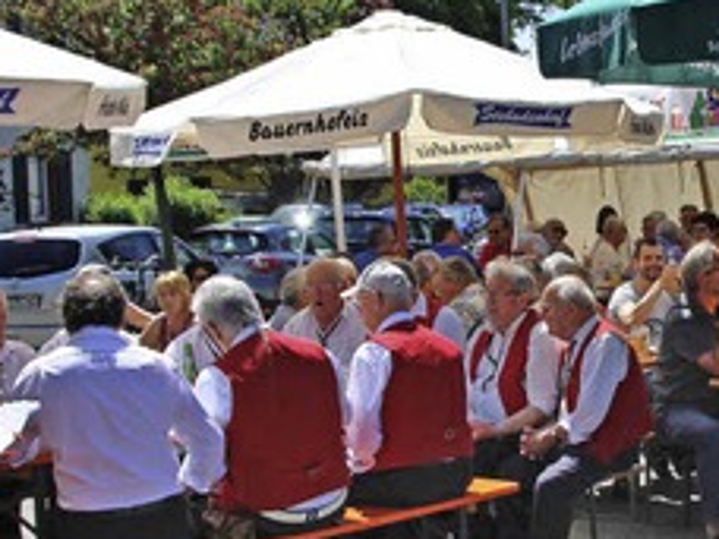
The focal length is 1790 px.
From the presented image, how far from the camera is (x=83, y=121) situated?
743 centimetres

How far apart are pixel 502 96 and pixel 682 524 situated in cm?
231

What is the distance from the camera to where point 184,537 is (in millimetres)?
5985

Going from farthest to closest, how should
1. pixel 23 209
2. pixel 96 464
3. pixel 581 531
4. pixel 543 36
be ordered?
pixel 23 209 → pixel 581 531 → pixel 543 36 → pixel 96 464

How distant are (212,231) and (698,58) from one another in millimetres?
17498

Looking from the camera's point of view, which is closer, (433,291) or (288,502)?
(288,502)

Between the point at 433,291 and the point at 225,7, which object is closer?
the point at 433,291

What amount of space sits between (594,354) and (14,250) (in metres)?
13.7

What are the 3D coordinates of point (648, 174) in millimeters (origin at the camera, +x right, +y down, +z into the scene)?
(4178, -1379, 25716)

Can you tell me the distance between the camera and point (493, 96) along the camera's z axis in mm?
8924

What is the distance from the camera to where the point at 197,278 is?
9705 mm

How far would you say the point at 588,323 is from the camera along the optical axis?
725cm

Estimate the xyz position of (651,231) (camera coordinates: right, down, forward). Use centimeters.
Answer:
(233, -30, 1418)

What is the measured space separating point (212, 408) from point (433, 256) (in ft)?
12.5

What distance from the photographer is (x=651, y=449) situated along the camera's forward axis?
870 cm

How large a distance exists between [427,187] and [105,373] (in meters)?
37.2

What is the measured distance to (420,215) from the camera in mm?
28052

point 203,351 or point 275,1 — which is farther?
point 275,1

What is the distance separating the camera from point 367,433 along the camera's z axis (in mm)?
6610

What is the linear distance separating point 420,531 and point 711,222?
26.4 ft

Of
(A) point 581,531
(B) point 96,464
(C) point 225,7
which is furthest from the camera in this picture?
(C) point 225,7

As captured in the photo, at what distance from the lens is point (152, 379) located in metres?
5.76

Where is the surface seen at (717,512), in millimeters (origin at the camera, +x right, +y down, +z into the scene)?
(1558, 1065, 7694)
